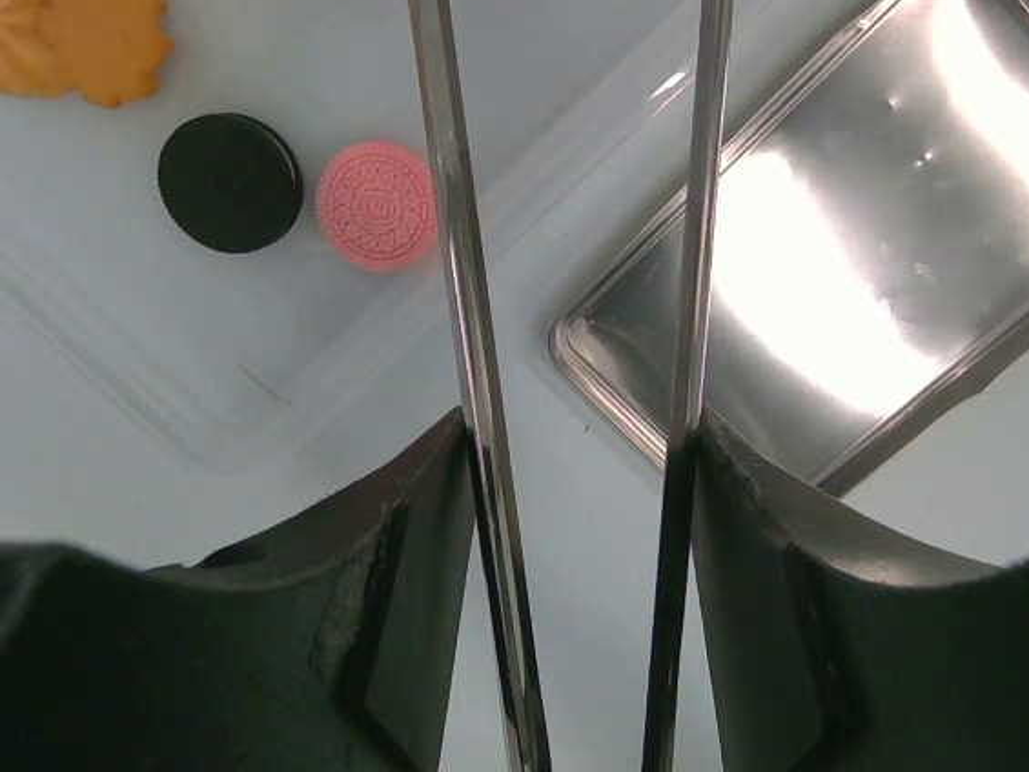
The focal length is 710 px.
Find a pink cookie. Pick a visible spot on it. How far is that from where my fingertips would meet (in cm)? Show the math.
Where the fingertips would meet: at (580, 425), depth ~ 14.9 cm
Pink cookie: at (374, 197), depth ~ 24.0 cm
Ahead = object depth - fingertip depth = 24.0 - 14.9 = 9.1 cm
Right of the fingertips ~ -7.1 cm
Down from the fingertips ~ -6.6 cm
Straight-line distance = sqrt(ahead**2 + right**2 + down**2) = sqrt(9.1**2 + (-7.1)**2 + (-6.6)**2) = 13.3 cm
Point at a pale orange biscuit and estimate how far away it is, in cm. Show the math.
Position in the image: (102, 17)
Edges: (58, 49), (163, 14)
Size in the image = sqrt((163 - 58)**2 + (49 - 14)**2) = 111 px
Real size ~ 3.6 cm
Distance = focal length * real size / size in the image = 710 * 3.6 / 111 = 23.0 cm
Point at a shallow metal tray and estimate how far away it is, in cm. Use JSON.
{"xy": [949, 179], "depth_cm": 23.5}
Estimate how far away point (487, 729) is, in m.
0.308
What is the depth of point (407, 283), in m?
0.256
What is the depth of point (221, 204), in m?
0.237
